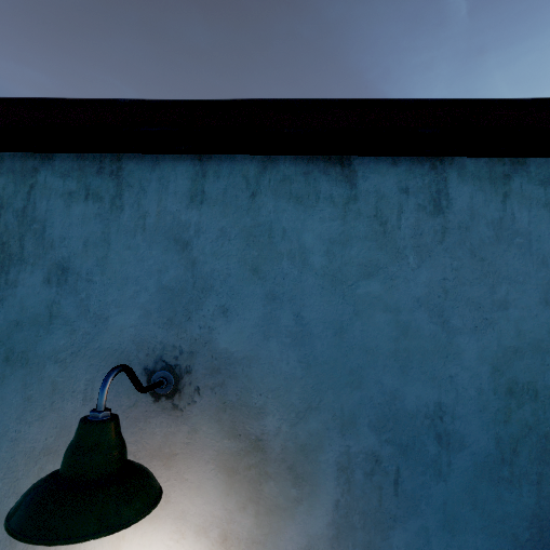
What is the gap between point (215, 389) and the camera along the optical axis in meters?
1.72

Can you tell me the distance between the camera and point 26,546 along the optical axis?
5.72 ft

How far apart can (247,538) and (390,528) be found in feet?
2.16

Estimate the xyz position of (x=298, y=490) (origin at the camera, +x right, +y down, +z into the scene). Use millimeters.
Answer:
(115, 1004, 1618)

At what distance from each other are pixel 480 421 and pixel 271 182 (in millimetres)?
1530

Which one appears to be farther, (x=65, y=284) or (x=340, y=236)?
(x=65, y=284)

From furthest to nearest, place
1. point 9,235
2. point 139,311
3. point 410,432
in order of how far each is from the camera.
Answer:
point 9,235
point 139,311
point 410,432

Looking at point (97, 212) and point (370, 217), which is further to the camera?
point (97, 212)

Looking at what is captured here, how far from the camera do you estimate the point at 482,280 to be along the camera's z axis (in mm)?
1623

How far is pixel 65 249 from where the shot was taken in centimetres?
190

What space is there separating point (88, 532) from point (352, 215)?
1.57 m

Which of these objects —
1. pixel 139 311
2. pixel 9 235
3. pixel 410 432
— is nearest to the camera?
pixel 410 432

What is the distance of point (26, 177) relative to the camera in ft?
6.50

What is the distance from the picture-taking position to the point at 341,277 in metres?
1.71

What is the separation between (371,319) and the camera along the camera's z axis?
65.6 inches

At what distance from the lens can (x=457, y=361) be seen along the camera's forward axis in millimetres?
1596

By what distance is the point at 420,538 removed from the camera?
1531mm

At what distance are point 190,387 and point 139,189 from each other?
1073 mm

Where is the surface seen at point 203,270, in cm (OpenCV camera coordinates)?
(-36, -2, 180)

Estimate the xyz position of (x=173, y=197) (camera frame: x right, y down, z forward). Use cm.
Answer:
(-54, -42, 186)

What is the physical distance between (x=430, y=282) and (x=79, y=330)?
180cm

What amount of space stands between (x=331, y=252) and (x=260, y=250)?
0.36 metres
